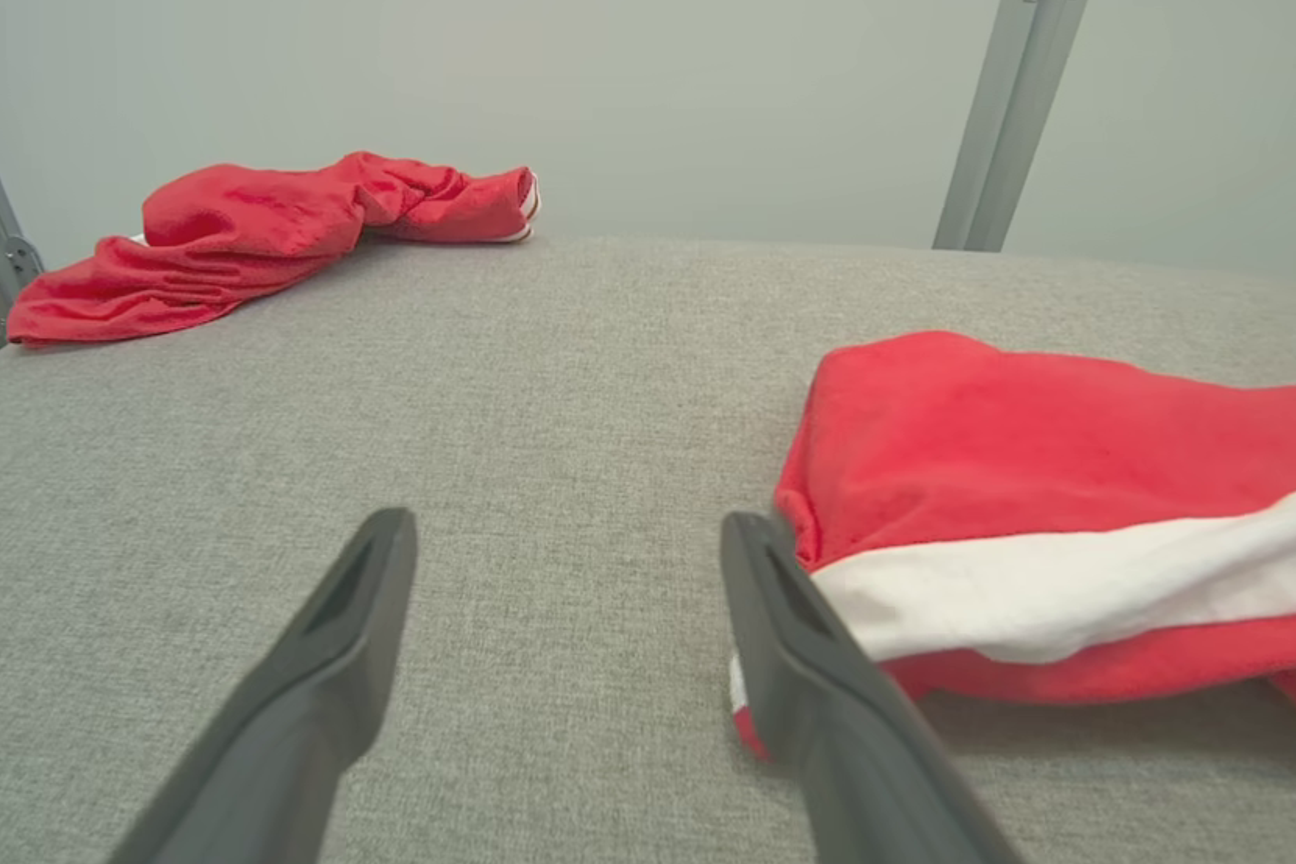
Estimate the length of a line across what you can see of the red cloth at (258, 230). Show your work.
Physical size ≈ 26.2 cm
Endpoints: (21, 294), (466, 175)
Apparent size = √((466 - 21)² + (294 - 175)²) = 461 px
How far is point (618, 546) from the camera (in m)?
0.235
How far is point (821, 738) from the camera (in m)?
0.077
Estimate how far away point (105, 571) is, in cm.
23.7
